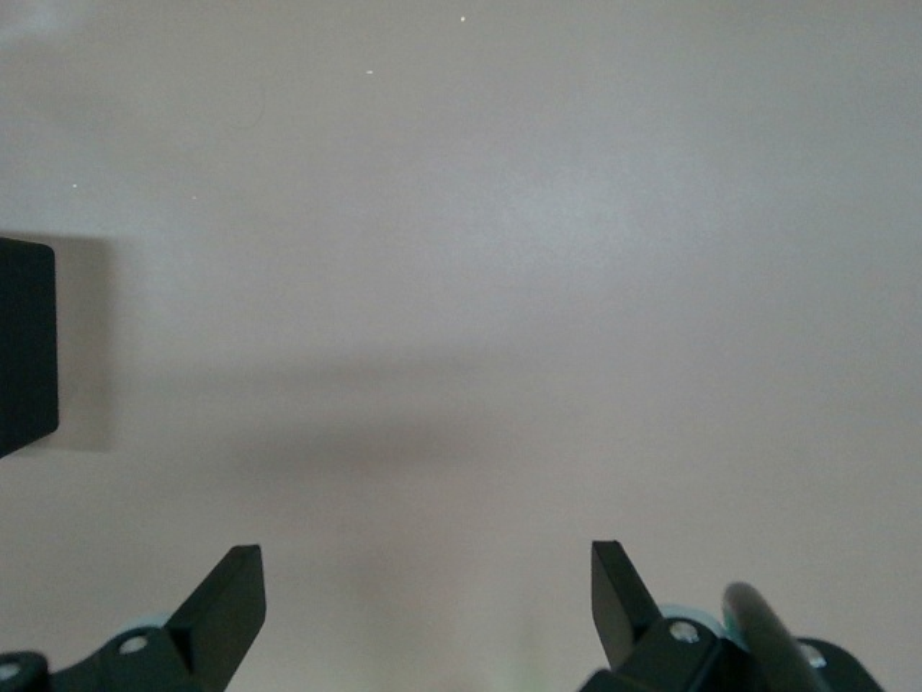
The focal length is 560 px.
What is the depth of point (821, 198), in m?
0.602
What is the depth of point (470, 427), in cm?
65.0
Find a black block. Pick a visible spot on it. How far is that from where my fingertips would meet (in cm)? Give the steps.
Where the fingertips would meet: at (427, 551), depth ~ 16.4 cm
Black block: at (26, 263), depth ~ 59.8 cm
Ahead = object depth - fingertip depth = 59.8 - 16.4 = 43.4 cm
Right of the fingertips ~ -46.4 cm
Down from the fingertips ~ -15.2 cm
Straight-line distance = sqrt(ahead**2 + right**2 + down**2) = sqrt(43.4**2 + (-46.4)**2 + (-15.2)**2) = 65.3 cm
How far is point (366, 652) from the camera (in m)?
0.693
